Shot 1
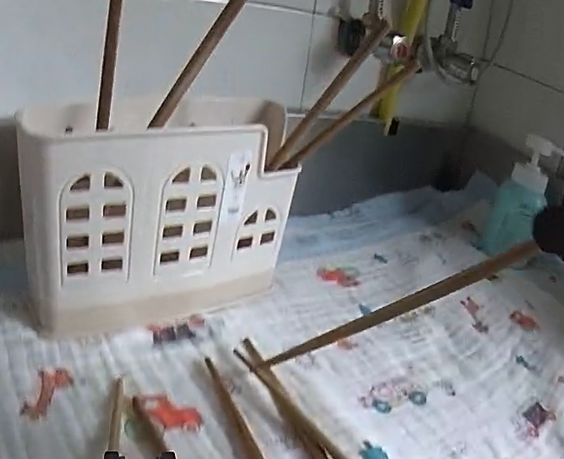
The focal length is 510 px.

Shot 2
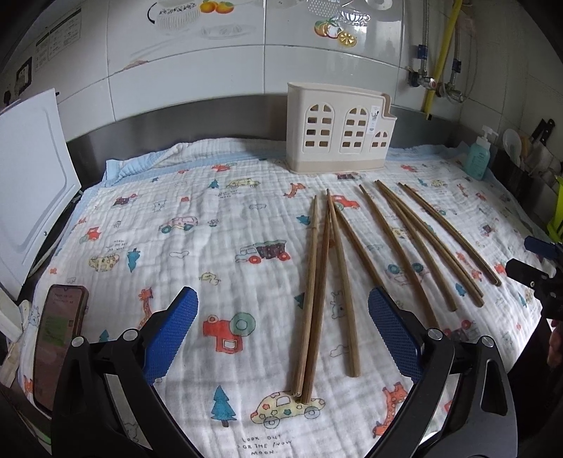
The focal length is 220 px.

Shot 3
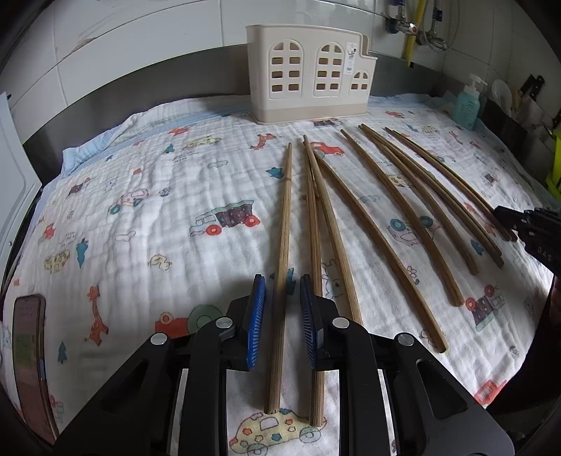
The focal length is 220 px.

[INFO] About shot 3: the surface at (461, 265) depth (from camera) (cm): 13.1
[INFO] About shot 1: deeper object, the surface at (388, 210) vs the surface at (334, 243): surface at (388, 210)
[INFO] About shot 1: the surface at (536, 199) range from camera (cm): 57.3
